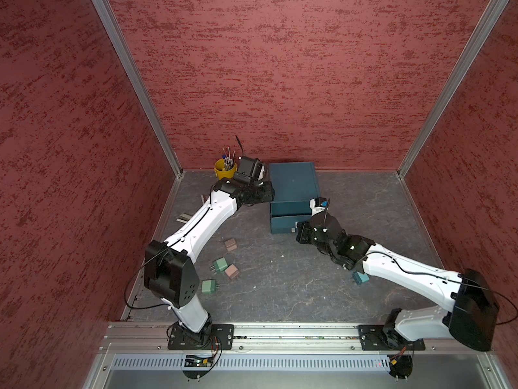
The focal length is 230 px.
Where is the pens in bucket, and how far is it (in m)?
(228, 156), 1.122 m
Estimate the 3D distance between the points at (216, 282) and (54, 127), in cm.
65.7
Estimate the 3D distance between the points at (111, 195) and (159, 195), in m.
0.318
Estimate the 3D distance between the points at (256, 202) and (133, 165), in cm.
51.7
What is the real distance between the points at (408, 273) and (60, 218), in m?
0.841
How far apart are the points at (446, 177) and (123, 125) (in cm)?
125.1
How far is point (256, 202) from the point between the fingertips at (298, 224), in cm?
16.2
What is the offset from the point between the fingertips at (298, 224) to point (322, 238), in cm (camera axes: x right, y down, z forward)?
4.7, 0.9, -20.0
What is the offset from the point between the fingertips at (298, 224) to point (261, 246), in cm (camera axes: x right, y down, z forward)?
-13.8, 11.2, 16.0
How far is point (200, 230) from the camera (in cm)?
49.7
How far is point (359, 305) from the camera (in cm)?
82.2
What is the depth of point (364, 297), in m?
0.839
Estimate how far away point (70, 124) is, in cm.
62.5
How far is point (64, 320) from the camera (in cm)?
61.4
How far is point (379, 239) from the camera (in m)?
0.991
